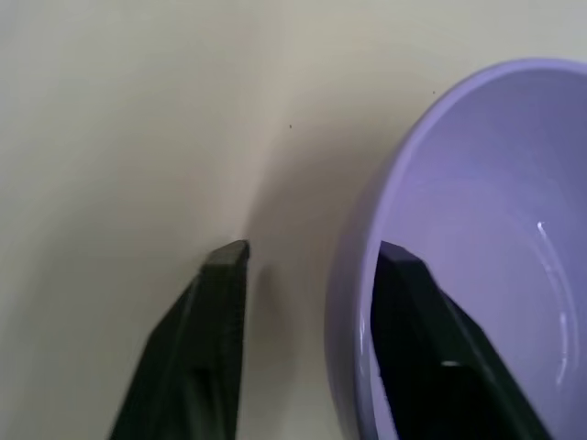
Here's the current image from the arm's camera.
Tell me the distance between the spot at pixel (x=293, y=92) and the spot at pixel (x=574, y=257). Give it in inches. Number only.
4.9
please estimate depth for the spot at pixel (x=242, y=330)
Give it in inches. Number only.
3.5
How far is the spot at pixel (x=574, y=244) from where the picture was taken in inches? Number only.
5.4
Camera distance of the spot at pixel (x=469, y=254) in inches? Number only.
5.0
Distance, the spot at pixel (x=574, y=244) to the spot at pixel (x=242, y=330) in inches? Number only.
5.2
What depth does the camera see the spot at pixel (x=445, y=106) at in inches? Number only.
2.8
